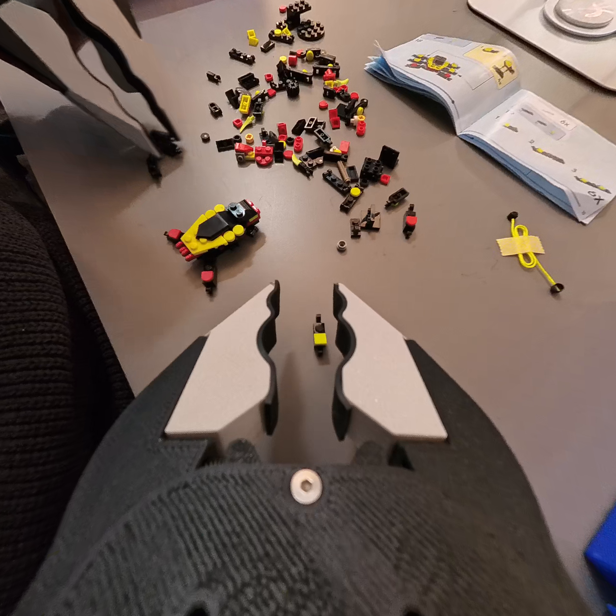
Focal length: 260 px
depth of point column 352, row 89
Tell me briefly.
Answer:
26.9 centimetres or so.
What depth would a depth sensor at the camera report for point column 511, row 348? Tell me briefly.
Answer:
Maybe 17.9 centimetres.
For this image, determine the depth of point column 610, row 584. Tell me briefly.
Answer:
The depth is 13.6 centimetres.
